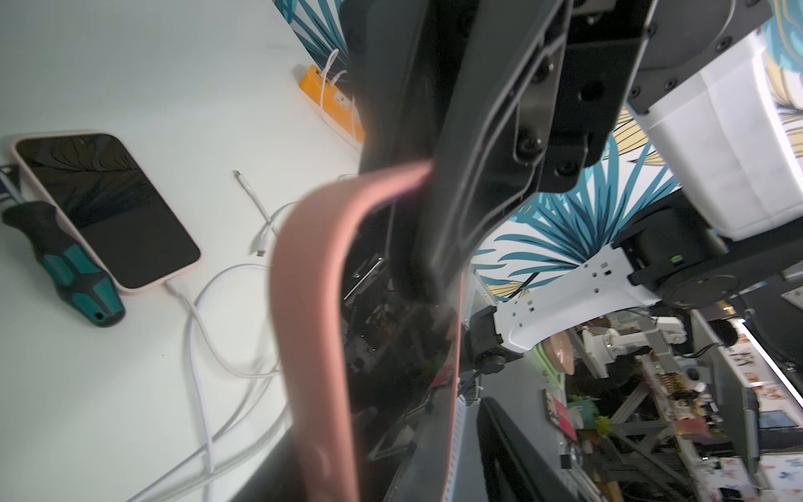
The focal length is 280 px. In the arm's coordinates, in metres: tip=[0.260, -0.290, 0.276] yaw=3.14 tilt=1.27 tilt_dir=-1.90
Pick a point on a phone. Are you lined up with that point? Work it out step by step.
Phone: at (82, 171)
Where the gripper would land if lowered vertically: (183, 452)
Offset right in the picture: about -0.164 m
Offset up in the picture: about 0.193 m
Picture right, in the arm's axes = (cos(yaw), sin(yaw)) = (cos(3.14), sin(3.14)) = (-1.000, 0.002)
Picture up, in the arm's axes = (-sin(yaw), cos(yaw)) = (-0.002, -1.000)
Move = offset right * picture right + offset up * picture up = -0.164 * (-1.000, 0.002) + 0.193 * (-0.002, -1.000) = (0.164, -0.193) m
Target = tip + move = (0.260, -0.290) + (0.164, -0.193) = (0.424, -0.483) m
Distance to move = sqrt(0.164^2 + (-0.193)^2) = 0.253 m
Lined up (within 0.02 m)? 0.253 >= 0.02, so no
